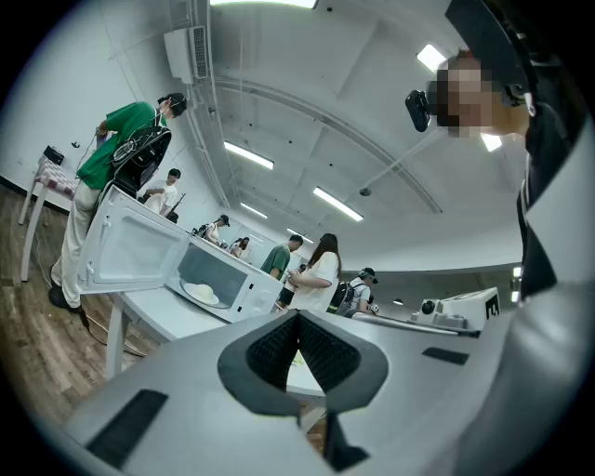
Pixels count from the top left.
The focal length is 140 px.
Prompt: Which sits closer to the camera, the surface at (348,154) or the surface at (166,235), in this frame? Tell me briefly.
Response: The closer one is the surface at (166,235).

Prompt: Is the point at (202,295) less than 0.8 metres away from where the picture was taken? Reply YES or NO.
Response: YES

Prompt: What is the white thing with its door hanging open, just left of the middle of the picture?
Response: It is a white microwave oven.

Prompt: Looking at this photo, is the surface at (411,159) or the surface at (276,224) farther from where the picture was taken? Tell me briefly.
Response: Looks like the surface at (276,224).

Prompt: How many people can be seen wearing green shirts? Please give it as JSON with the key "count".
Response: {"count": 2}

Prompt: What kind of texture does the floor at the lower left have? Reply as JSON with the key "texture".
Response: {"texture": "wood grain"}

Prompt: Camera-wise, the surface at (362,166) or the surface at (179,301), which is closer? Tell me briefly.
Response: The surface at (179,301), it seems.

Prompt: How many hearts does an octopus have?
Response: Three hearts

